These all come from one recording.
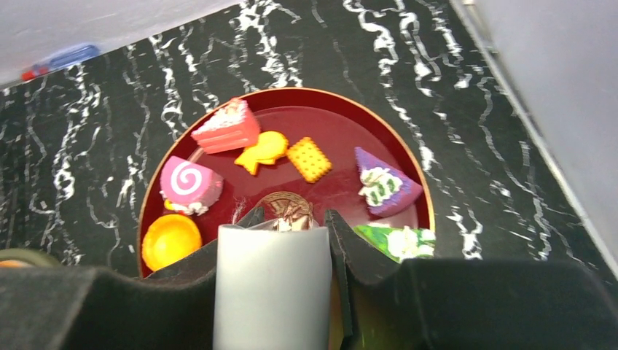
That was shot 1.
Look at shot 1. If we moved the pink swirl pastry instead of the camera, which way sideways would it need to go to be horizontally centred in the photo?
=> Right
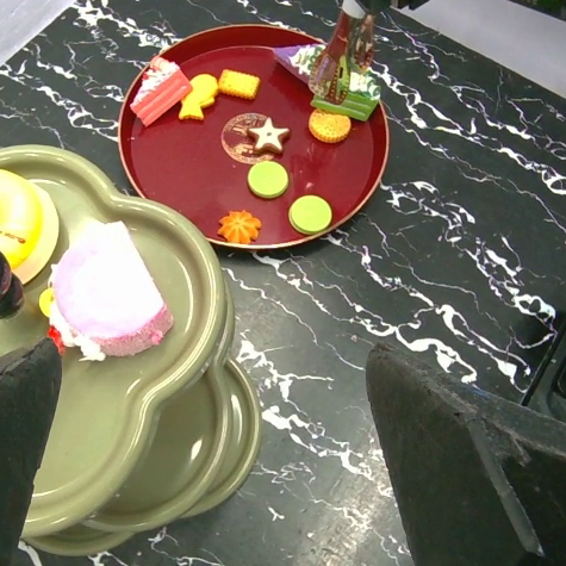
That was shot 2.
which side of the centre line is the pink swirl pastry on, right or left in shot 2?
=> Left
